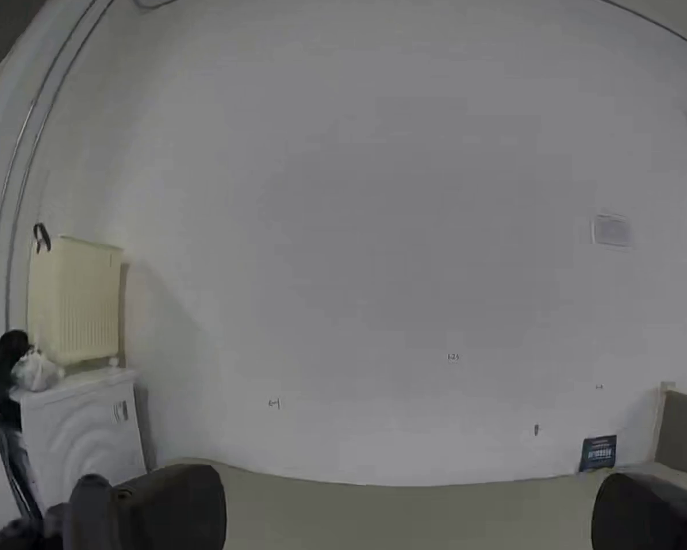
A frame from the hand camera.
Input: The surface at 149,291 or the surface at 521,194: which one is nearer the camera?
Output: surface at 521,194
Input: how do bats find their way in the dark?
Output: Most bats use echolocation, making high-pitched calls and listening for the echoes.
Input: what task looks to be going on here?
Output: None clear; gripper facing a wall
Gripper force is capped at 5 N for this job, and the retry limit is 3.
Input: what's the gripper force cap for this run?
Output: 5 N
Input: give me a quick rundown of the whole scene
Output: The camera faces a large, mostly bare pale wall with a few small marks and a faint rectangular patch on the right. A cream ribbed panel sits on a white unit at the left, and a small dark card leans near the wall at the lower right. Two dark gripper fingers show at the bottom, apart and with nothing held between them.
Input: Is the camera more than 150 centimeters away from the small dark card located at 600,451? Reply YES or NO.
Output: NO
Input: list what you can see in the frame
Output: A pale wall with small marks on it, a cream ribbed panel on a white box-like unit, a crumpled plastic bag, a small dark card, a greyish surface and two dark gripper fingers.
Input: What's the distance between the surface at 135,230 and the small dark card located at 600,451 in centimeters? Leave out the unit.
Output: 223.8
